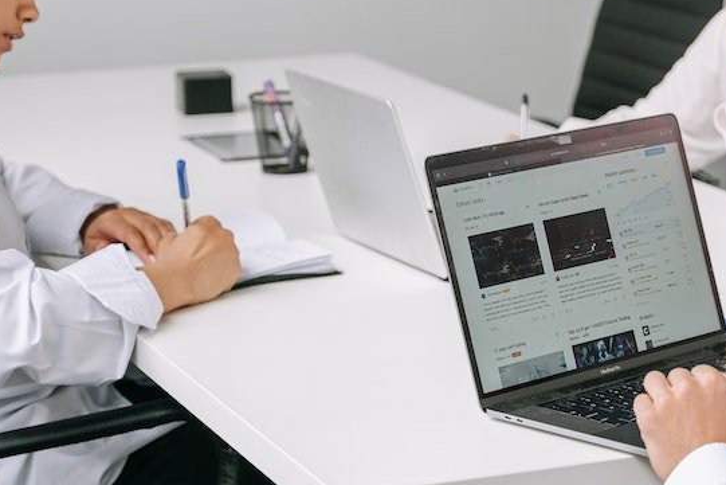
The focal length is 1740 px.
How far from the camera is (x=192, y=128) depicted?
3.08 meters

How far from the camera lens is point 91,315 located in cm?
189

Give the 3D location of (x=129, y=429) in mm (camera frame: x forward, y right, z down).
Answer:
(1801, -236, 190)

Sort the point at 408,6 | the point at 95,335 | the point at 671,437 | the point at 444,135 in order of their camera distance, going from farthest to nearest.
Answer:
the point at 408,6 → the point at 444,135 → the point at 95,335 → the point at 671,437

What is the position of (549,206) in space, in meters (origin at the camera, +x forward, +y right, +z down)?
(1.70, 0.18, -0.04)

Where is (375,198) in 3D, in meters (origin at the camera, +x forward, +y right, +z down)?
(2.18, 0.02, -0.06)

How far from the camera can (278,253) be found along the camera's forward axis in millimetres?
2173

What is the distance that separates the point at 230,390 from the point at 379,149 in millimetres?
491

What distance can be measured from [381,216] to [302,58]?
1.74m

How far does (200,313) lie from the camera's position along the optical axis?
6.53 feet

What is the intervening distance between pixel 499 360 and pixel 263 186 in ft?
3.43

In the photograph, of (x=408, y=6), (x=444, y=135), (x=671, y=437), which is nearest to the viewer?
(x=671, y=437)

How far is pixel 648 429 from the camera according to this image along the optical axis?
4.85ft

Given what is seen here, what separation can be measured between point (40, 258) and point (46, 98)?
3.53 feet

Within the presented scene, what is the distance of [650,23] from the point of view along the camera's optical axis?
3572mm

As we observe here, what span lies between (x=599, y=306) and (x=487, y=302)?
133mm

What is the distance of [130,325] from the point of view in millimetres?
1919

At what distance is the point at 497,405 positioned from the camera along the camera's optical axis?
1.63m

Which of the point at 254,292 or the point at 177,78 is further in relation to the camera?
the point at 177,78

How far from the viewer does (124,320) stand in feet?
6.26

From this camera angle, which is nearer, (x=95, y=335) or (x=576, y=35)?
(x=95, y=335)

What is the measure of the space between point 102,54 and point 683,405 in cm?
274

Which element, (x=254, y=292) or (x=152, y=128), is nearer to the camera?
(x=254, y=292)
